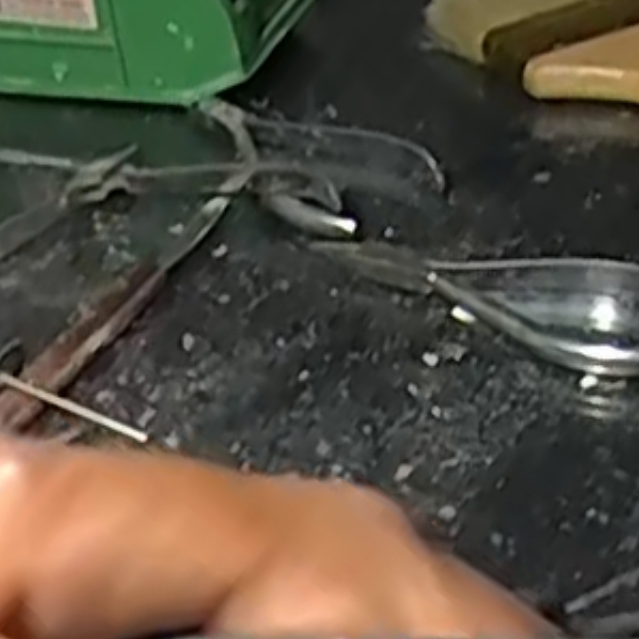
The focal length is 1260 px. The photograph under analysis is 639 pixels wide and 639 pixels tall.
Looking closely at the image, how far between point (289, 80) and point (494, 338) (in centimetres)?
27.0

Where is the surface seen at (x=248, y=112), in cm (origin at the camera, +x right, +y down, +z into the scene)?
(-2.8, -8.3, 50.9)

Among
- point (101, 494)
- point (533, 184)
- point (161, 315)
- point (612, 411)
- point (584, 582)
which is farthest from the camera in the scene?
point (533, 184)

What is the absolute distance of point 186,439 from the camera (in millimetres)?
360

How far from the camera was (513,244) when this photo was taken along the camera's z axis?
0.416 meters

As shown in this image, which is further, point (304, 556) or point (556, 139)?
point (556, 139)

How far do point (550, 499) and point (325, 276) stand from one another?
123mm

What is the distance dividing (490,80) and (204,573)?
17.06 inches

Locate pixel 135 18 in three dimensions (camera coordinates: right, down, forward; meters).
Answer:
(-0.074, -0.122, 0.515)

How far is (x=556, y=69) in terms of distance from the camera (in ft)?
1.626

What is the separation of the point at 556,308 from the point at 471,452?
75mm

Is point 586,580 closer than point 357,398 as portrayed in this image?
Yes

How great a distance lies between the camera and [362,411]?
362 mm

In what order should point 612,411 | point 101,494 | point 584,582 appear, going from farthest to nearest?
point 612,411 → point 584,582 → point 101,494

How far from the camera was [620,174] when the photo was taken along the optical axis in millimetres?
454

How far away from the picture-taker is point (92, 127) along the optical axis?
543 mm

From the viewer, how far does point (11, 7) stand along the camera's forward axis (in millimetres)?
532

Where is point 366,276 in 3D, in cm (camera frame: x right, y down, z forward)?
(1.5, -1.4, 41.0)

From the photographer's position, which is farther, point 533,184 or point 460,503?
point 533,184

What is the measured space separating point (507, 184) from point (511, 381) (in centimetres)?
11.3

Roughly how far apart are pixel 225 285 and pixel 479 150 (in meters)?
0.122

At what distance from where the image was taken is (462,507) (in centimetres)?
32.7

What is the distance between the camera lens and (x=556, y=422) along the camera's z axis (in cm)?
35.0
